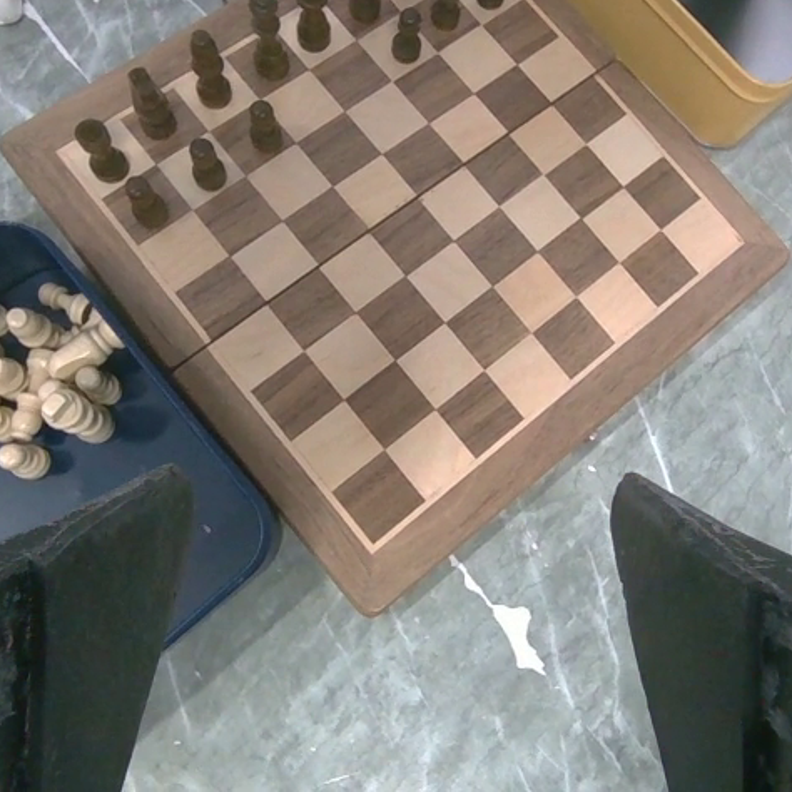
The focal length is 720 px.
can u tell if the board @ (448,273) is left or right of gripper right
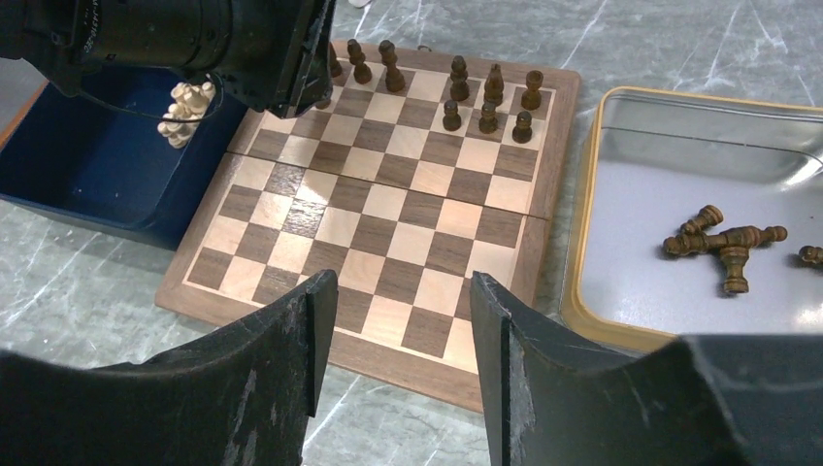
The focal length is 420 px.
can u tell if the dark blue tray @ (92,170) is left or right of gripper left
